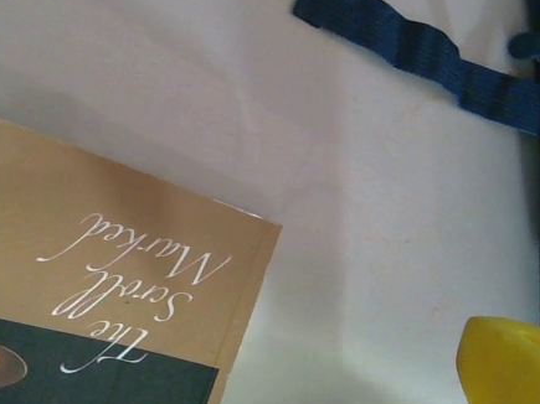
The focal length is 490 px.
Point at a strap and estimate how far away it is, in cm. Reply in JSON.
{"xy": [332, 3], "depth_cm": 21.3}
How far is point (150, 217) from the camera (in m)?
0.177
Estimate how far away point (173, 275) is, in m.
0.182
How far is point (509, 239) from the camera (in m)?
0.261
